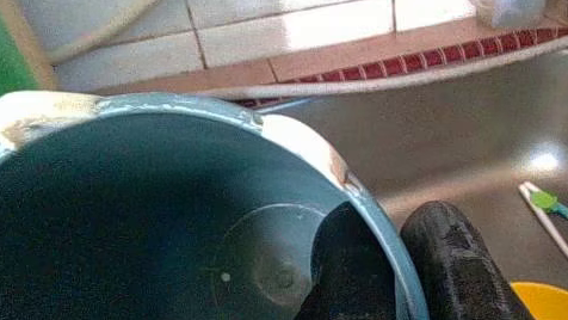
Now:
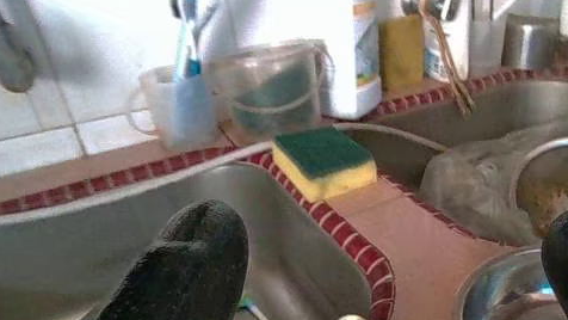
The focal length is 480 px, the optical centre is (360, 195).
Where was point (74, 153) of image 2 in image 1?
[386, 27]
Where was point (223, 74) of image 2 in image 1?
out of view
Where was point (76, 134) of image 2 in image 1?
[393, 5]
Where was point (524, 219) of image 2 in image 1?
out of view
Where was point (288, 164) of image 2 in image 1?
out of view
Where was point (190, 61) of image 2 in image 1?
out of view
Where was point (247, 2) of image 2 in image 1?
out of view
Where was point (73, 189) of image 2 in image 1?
[407, 62]
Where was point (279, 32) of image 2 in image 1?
out of view
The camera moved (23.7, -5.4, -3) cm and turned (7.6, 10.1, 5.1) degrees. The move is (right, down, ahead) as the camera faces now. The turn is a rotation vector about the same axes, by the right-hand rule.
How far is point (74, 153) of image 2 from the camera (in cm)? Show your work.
In image 1: (386, 27)
Lens distortion: small
Without the rotation = (386, 27) rotated by (-7.6, -10.1, -5.1) degrees = (290, 97)
Parallax in x = 290 − 74 = 216 px
Pixels from centre = 290 − 360 = -70 px
Depth = (focal length × move right − pixels from centre × move ahead) / parallax = (480 × 23.7 − (-70) × (-3)) / 216 = (11376 − 210) / 216 = 11166 / 216 = 51.7 cm
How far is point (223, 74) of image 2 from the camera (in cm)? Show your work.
In image 1: out of view, so can't triangulate
Estimated depth ≈ 47.4 cm
